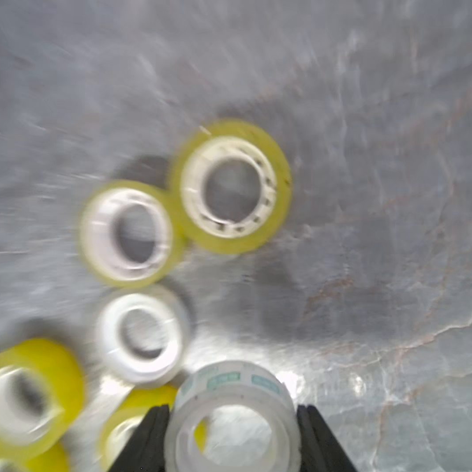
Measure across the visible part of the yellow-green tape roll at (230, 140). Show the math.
True size ≈ 4.8 cm
Opposite edges: (177, 204), (289, 168)
Size in pixels = √((289 − 177)² + (204 − 168)²) = 118 px
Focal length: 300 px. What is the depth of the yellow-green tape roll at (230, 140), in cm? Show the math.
Depth = focal length × true size ÷ size in pixels = 300 × 4.8 ÷ 118 = 12.2 cm
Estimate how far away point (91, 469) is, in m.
0.17
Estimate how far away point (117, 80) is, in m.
0.14
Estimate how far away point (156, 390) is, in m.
0.15
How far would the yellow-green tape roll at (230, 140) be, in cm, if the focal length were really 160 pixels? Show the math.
Depth = focal length × true size ÷ size in pixels = 160 × 4.8 ÷ 118 = 6.5 cm
